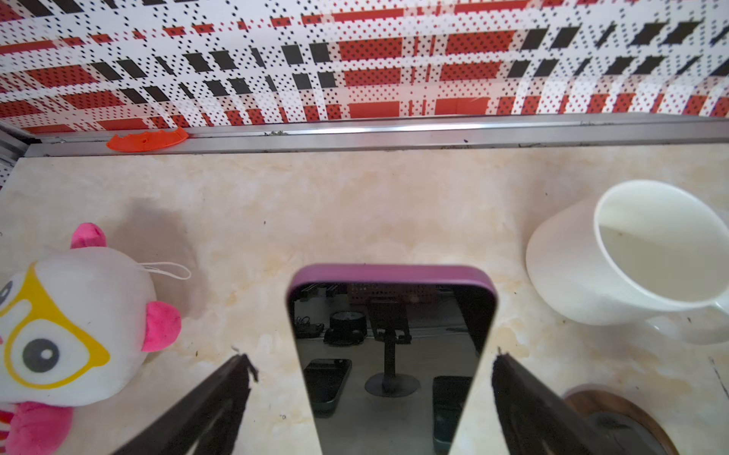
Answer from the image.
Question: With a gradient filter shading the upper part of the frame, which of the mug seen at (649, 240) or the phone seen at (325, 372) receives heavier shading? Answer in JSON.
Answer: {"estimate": "the mug"}

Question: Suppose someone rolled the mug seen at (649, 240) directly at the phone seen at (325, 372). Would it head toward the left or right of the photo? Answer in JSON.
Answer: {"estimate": "left"}

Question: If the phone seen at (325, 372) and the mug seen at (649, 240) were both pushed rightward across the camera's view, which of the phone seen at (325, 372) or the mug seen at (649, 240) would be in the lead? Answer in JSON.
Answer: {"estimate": "the mug"}

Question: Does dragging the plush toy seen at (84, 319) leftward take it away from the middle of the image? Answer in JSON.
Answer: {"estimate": "yes"}

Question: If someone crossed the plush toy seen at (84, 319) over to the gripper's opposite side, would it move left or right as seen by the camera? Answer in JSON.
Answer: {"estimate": "right"}

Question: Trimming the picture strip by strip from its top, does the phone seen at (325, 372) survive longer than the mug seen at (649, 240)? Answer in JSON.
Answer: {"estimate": "yes"}

